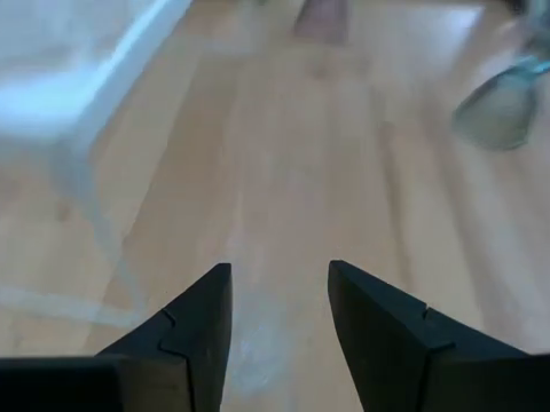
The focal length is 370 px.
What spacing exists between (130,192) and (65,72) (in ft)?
0.626

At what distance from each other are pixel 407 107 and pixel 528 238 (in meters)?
0.172

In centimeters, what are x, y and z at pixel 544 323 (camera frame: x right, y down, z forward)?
(17.1, 7.5, 24.9)

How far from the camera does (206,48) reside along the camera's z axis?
431 millimetres

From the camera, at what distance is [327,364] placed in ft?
0.693

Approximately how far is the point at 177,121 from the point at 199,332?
0.300 meters

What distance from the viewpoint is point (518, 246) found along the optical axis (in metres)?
0.290

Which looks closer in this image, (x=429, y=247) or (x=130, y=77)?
(x=429, y=247)

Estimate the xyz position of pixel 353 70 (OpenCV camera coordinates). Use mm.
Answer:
(89, -156, 436)

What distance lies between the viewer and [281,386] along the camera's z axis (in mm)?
200

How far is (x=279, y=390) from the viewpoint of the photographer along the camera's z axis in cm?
19.8

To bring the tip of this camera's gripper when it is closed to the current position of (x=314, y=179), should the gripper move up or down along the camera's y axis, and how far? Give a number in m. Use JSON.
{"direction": "up", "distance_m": 0.042}

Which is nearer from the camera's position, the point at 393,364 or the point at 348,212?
the point at 393,364

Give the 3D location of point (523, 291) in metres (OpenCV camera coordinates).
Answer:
(0.167, 0.058, 0.263)

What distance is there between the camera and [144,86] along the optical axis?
1.208 ft

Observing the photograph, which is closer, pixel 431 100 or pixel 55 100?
pixel 55 100

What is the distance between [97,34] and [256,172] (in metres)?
0.288

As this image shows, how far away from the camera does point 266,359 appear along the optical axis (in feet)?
0.681

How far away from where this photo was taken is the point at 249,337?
215 millimetres

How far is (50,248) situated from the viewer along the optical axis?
233 mm

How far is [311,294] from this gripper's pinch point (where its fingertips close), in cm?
13.6

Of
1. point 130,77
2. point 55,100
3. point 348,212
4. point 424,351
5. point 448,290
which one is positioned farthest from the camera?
point 130,77

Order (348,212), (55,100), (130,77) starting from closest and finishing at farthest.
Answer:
1. (348,212)
2. (55,100)
3. (130,77)

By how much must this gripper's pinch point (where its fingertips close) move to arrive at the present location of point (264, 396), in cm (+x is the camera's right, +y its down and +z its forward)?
(-0.7, 8.1, 8.5)

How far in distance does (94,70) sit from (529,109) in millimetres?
424

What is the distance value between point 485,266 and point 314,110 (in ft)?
0.663

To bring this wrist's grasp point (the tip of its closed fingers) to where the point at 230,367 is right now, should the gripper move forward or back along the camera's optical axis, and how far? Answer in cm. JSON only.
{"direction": "forward", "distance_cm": 9.2}
